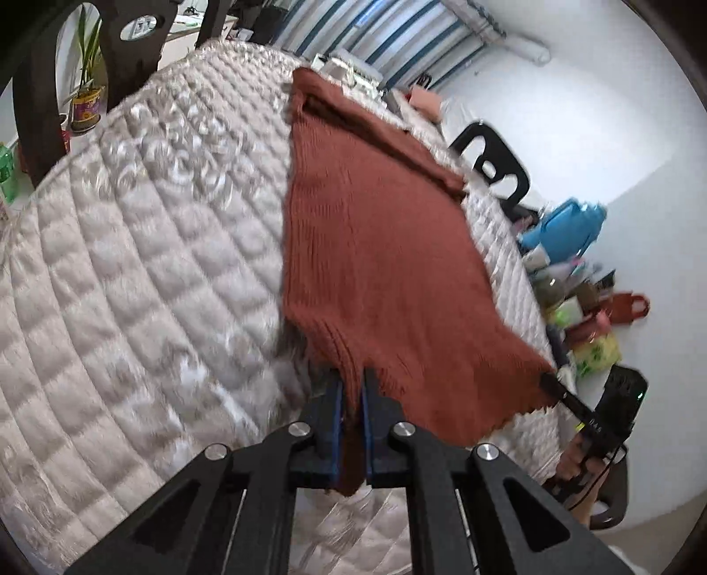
Let me know the depth of the rust-brown knit garment at pixel (x=380, y=248). (Unit: cm) Return JSON.
Answer: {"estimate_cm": 24.1}
Which is closer to where the photo was taken from, the surface at (x=159, y=441) or the blue jug? Return JSON.
Answer: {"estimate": "surface at (x=159, y=441)"}
